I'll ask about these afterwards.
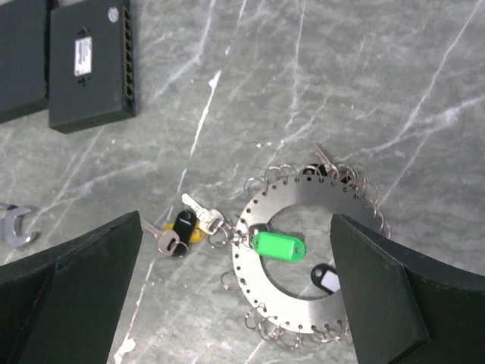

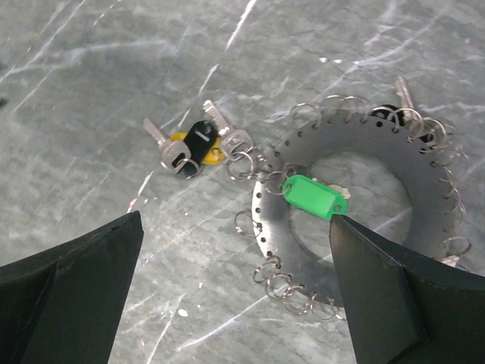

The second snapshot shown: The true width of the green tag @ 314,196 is 2.2 centimetres.
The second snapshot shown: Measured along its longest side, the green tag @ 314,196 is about 5.0 centimetres.
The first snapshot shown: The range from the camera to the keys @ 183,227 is 33.0 centimetres.
